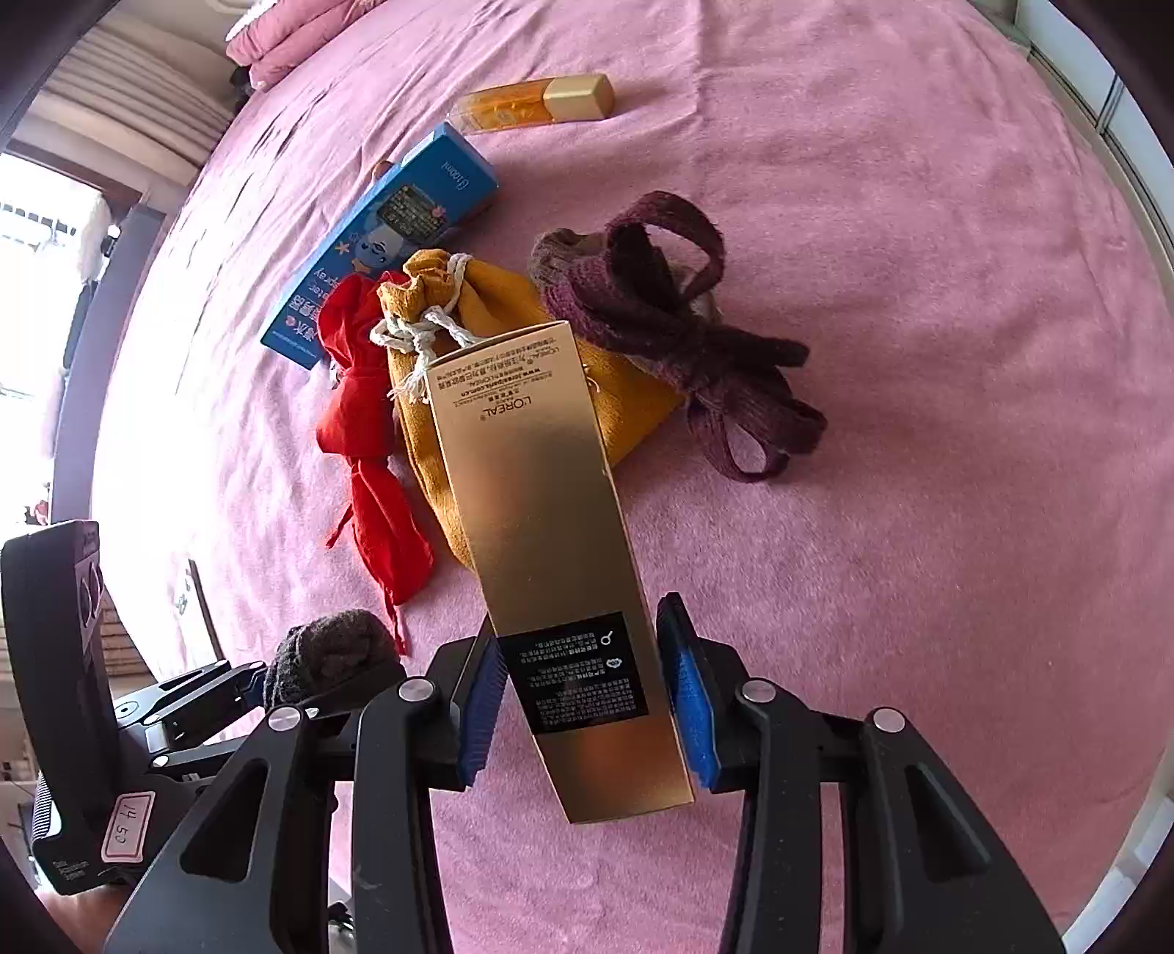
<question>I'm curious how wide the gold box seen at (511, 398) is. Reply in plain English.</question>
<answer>3.4 centimeters or so.</answer>
